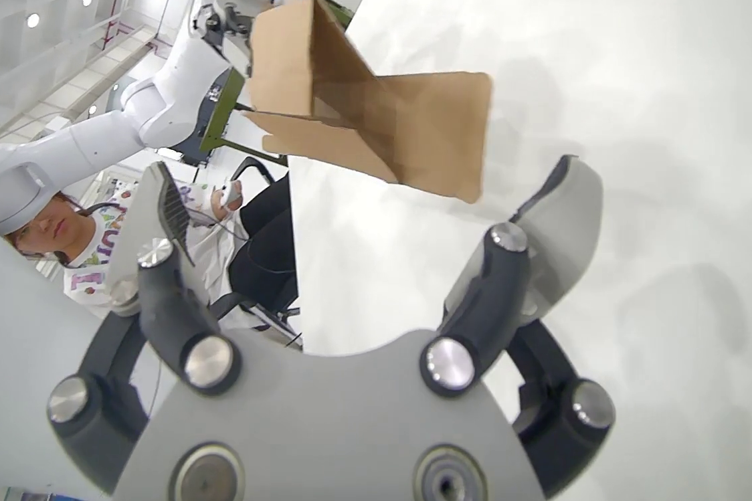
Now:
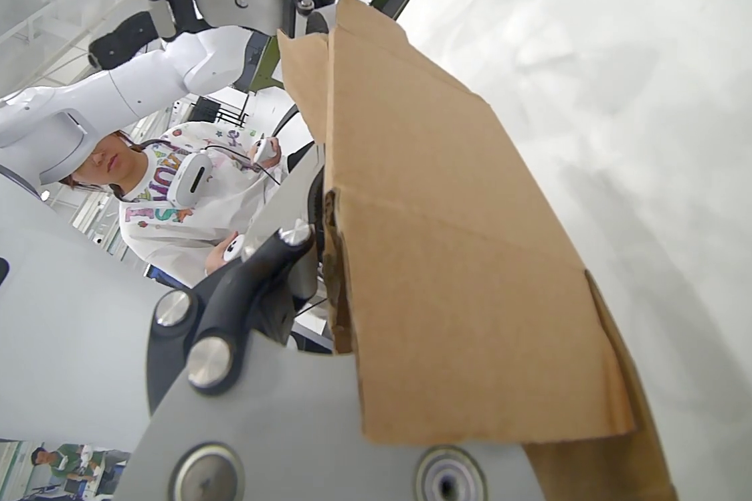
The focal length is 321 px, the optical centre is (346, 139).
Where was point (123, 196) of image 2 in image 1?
[69, 263]
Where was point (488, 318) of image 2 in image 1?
[315, 143]
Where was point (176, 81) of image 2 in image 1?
[131, 136]
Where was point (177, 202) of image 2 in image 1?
hidden
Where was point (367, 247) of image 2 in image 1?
[257, 111]
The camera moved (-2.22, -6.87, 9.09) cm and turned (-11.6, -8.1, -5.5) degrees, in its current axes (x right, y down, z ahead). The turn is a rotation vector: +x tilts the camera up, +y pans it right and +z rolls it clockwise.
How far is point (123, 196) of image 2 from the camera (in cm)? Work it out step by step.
In image 1: (69, 263)
Lens distortion: too large to triangulate
Depth by eye: about 82.4 cm
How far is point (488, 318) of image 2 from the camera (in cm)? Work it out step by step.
In image 1: (315, 143)
Lens distortion: small
Without the rotation = (315, 143) rotated by (11.6, 8.1, 5.5) degrees = (363, 77)
Disparity in y = 77 - 318 = -241 px
Pixels from centre = 77 - 139 = -62 px
Depth = (focal length * move down - pixels from centre * move ahead) / disparity = (321 * (-6.87) - (-62) * 9.09) / (-241) = (-2205.27 - (-563.58)) / (-241) = -1641.69 / (-241) = 6.8 cm
